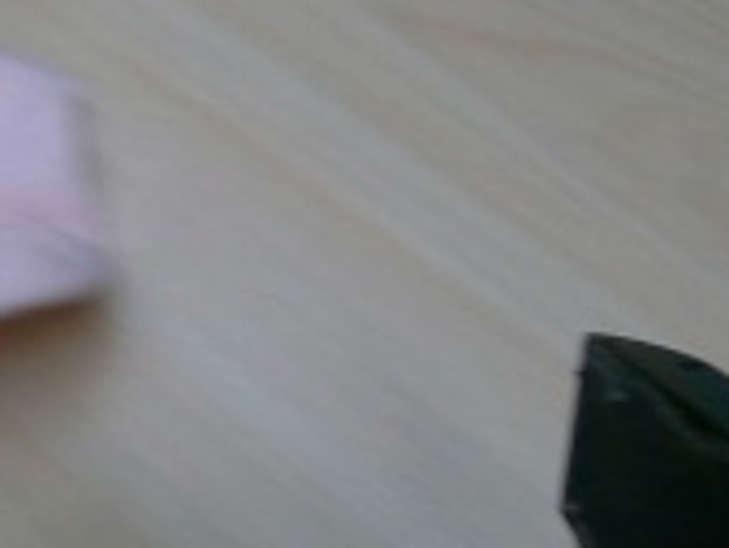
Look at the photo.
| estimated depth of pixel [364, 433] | 0.171 m. |
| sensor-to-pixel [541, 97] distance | 0.226 m. |
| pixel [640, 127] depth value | 0.225 m. |
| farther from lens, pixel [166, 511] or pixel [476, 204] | Pixel [476, 204]. |
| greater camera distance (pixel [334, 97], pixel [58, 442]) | Pixel [334, 97]. |
